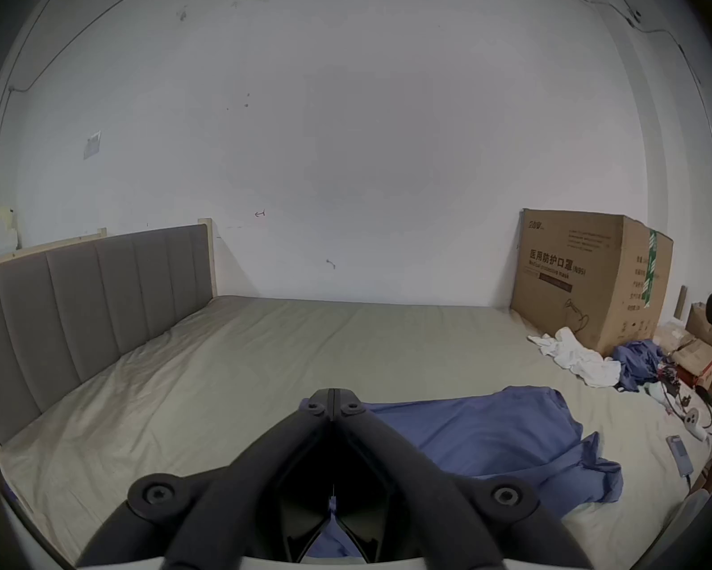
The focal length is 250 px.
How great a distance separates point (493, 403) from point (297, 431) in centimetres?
56.0

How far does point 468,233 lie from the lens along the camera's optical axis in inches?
42.81

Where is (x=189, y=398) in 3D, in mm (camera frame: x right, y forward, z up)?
(-359, 440, -253)

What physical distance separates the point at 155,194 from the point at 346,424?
1541mm

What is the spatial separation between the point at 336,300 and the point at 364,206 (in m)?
0.45

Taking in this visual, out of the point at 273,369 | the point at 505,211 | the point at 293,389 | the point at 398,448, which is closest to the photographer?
the point at 398,448

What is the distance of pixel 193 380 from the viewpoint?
0.50 meters

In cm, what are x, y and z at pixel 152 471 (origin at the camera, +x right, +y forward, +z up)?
(-31.9, 24.2, -30.9)

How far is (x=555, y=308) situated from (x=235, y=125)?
1617 millimetres

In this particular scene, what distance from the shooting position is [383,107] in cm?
94.0

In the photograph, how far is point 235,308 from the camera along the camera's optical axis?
990mm

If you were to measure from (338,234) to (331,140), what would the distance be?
0.42 meters

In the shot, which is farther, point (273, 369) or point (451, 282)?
point (451, 282)

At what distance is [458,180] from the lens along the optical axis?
1.02m

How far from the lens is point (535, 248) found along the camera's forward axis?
96.7cm

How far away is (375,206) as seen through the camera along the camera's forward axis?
1062 millimetres

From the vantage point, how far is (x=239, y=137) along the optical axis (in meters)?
0.97

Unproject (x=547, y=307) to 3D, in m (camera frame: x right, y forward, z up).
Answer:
(0.808, 0.876, -0.097)

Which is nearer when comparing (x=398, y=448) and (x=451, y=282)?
(x=398, y=448)

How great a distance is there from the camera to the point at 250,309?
0.98m

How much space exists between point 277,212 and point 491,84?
1.25 metres

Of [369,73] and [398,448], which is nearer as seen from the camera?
[398,448]

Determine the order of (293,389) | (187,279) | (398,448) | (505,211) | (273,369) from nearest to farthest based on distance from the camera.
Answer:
(398,448)
(293,389)
(273,369)
(187,279)
(505,211)
